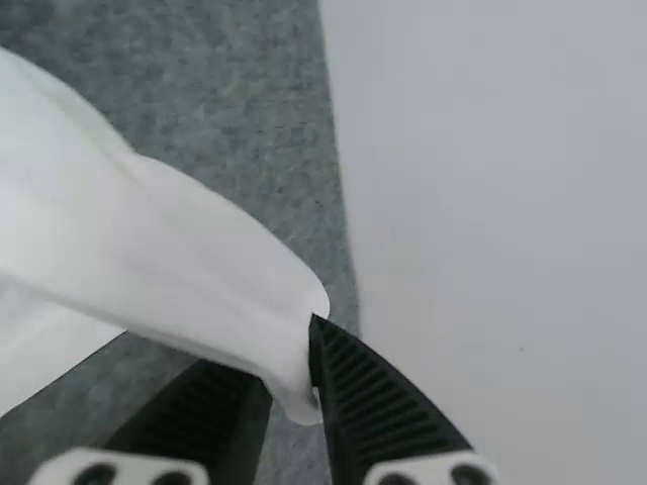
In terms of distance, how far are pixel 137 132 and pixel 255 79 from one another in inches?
2.94

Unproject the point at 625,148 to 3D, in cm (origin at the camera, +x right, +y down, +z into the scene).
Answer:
(14.3, -4.7, 22.4)

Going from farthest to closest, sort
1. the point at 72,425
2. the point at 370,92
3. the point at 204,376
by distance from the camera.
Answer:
the point at 370,92 > the point at 72,425 > the point at 204,376

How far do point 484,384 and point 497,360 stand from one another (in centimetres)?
2.5

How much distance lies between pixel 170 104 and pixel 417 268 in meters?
0.192

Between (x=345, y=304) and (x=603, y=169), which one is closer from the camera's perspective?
(x=603, y=169)

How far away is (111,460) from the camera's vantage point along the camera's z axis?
7.2 centimetres

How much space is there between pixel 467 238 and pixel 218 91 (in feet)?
0.570

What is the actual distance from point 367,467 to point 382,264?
0.863ft

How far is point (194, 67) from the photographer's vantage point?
0.228m

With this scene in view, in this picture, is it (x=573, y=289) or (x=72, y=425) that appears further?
(x=573, y=289)

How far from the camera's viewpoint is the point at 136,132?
0.697 ft

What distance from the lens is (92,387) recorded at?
8.47 inches

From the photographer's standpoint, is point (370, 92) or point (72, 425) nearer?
point (72, 425)

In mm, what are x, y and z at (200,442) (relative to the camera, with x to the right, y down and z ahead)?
(-24, 36, 83)

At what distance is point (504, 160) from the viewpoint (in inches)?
10.36

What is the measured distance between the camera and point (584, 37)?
0.219 metres

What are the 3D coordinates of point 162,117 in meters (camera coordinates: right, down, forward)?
(-0.082, -0.060, 0.220)

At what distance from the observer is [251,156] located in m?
0.260

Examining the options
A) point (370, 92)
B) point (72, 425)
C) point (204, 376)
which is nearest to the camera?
point (204, 376)

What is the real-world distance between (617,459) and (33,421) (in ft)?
1.049

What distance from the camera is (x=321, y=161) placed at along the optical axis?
0.301 metres

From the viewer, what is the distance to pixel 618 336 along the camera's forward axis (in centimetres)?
25.6
